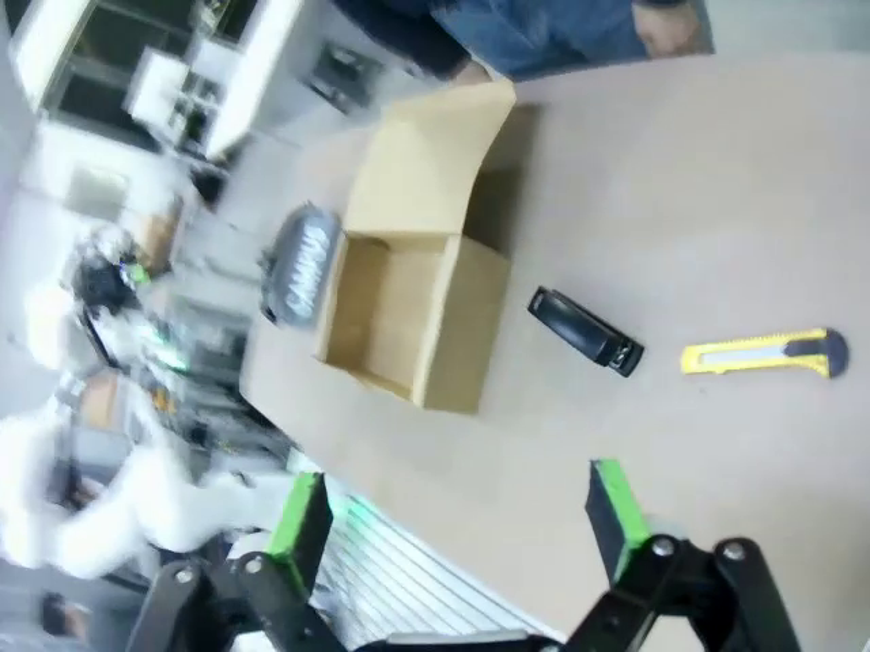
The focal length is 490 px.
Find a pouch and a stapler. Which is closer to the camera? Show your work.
Pouch: pixel (302, 265), depth ≈ 85.5 cm
Stapler: pixel (583, 332), depth ≈ 40.9 cm
Comparison: 40.9 < 85.5
Closer to the camera: stapler
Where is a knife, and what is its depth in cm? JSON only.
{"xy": [761, 355], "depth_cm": 32.7}
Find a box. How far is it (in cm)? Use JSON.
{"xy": [408, 306], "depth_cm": 67.2}
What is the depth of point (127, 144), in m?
4.566
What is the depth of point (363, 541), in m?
0.889
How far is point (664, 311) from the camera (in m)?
0.405
